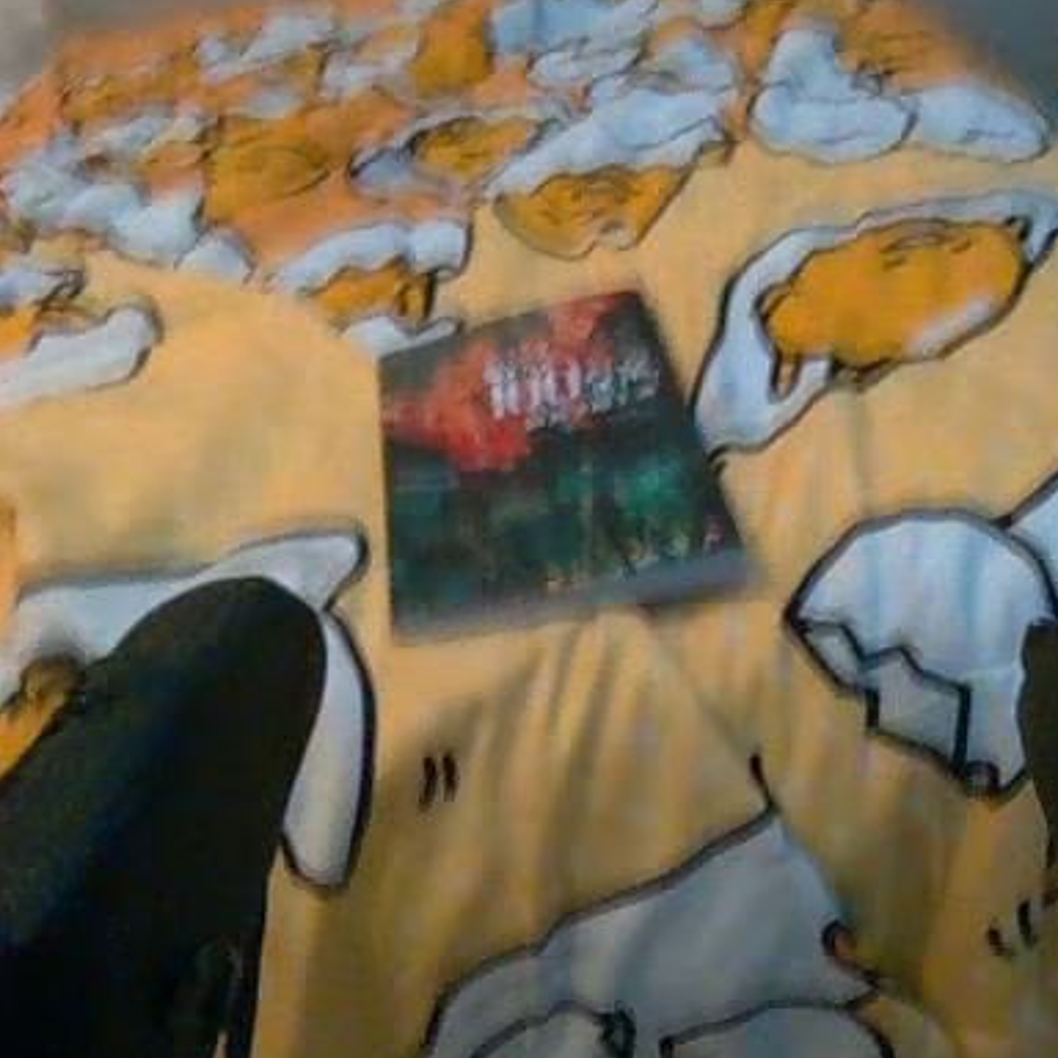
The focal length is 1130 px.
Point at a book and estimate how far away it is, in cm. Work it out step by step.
Position in the image: (549, 458)
Edges: (386, 478), (698, 440)
Apparent size = sqrt((698 - 386)^2 + (478 - 440)^2) = 314 px
True size ≈ 13.7 cm
Distance = focal length * true size / apparent size = 1130 * 13.7 / 314 = 49.3 cm
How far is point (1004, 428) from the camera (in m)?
0.459
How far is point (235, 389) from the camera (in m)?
0.550
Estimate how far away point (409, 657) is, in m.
0.428
